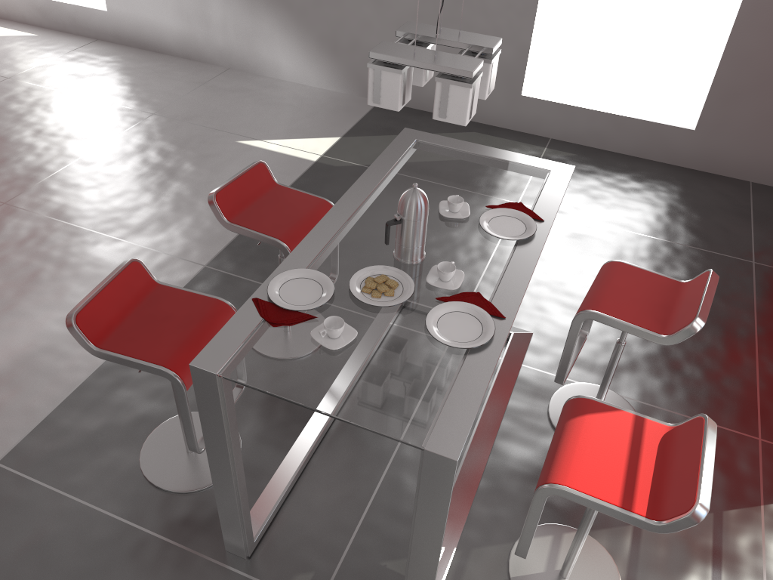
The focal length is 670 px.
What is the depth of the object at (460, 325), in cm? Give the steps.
Edge pixels: (425, 324), (494, 324)
Real span ≈ 21.3 cm
Apparent span = 494 − 425 = 69 px
Distance from the camera = focal length × real span / apparent span = 670 × 21.3 / 69 = 206.8 cm
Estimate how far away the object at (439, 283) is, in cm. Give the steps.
Edge pixels: (427, 274), (463, 281)
Real span ≈ 12.2 cm
Apparent span = √((463 − 427)² + (281 − 274)²) = 37 px
Distance from the camera = focal length × real span / apparent span = 670 × 12.2 / 37 = 220.9 cm
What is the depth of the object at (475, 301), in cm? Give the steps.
Edge pixels: (436, 297), (505, 318)
Real span ≈ 23.4 cm
Apparent span = √((505 − 436)² + (318 − 297)²) = 72 px
Distance from the camera = focal length × real span / apparent span = 670 × 23.4 / 72 = 217.7 cm
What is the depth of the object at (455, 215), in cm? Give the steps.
Edge pixels: (438, 208), (470, 211)
Real span ≈ 12.1 cm
Apparent span = √((470 − 438)² + (211 − 208)²) = 32 px
Distance from the camera = focal length × real span / apparent span = 670 × 12.1 / 32 = 253.3 cm
